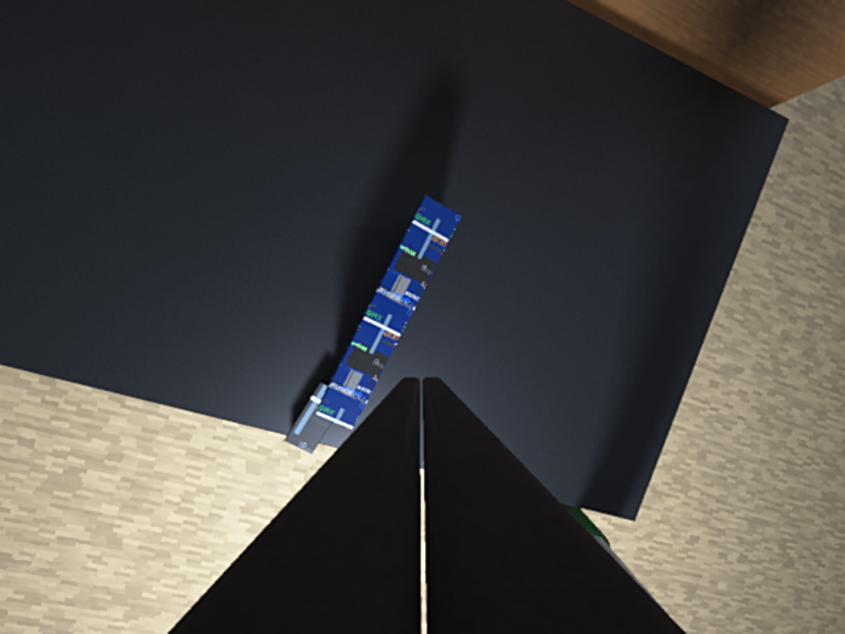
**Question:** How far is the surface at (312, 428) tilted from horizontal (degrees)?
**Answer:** approx. 0 deg

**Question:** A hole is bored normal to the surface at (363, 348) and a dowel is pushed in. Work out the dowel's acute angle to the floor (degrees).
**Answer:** approx. 90 deg

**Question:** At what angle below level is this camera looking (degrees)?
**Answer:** approx. 80 deg

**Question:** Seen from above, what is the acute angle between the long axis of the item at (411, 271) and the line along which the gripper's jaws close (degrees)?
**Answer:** approx. 62 deg

